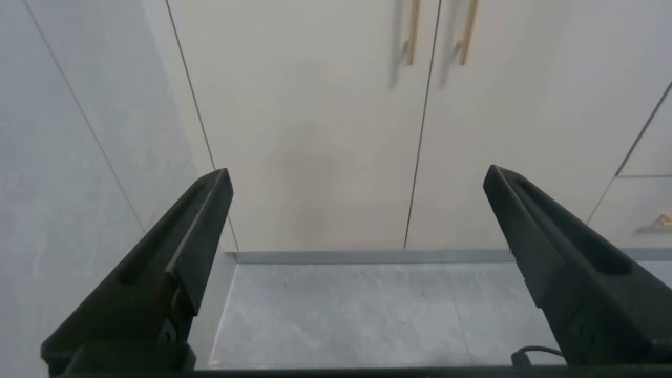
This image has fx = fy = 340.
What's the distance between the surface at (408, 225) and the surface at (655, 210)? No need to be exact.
543 mm
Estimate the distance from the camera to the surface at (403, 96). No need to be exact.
576 mm
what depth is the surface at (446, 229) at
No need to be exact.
779 mm
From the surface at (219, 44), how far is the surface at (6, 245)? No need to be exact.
373 mm
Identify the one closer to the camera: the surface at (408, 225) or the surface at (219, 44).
the surface at (219, 44)
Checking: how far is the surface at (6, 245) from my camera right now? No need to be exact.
296 mm
